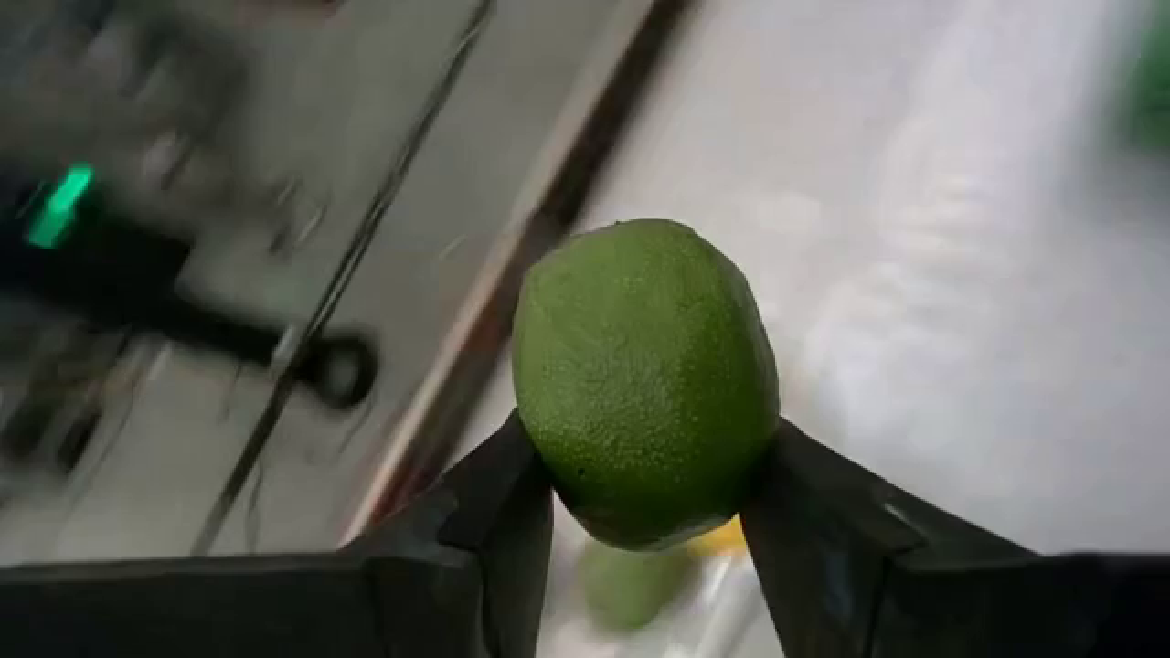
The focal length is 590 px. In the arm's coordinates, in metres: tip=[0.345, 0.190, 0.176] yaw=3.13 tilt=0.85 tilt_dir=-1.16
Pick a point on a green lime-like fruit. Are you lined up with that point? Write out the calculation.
Green lime-like fruit: at (644, 382)
Spot straight below the gripper: (645, 438)
Error right in the picture ≈ 0.009 m
Error up in the picture ≈ 0.001 m
Picture right, in the arm's axes = (cos(yaw), sin(yaw)) = (cos(3.13), sin(3.13)) = (-1.000, 0.012)
Picture up, in the arm's axes = (-sin(yaw), cos(yaw)) = (-0.012, -1.000)
Move = error right · picture right + error up · picture up = 0.009 · (-1.000, 0.012) + 0.001 · (-0.012, -1.000) = (-0.009, -0.001) m
Goal = tip + move = (0.345, 0.190) + (-0.009, -0.001) = (0.336, 0.189) m
Length of the move = √((-0.009)² + (-0.001)²) = 0.009 m
Lined up (within 0.02 m)? 0.009 < 0.02, so yes
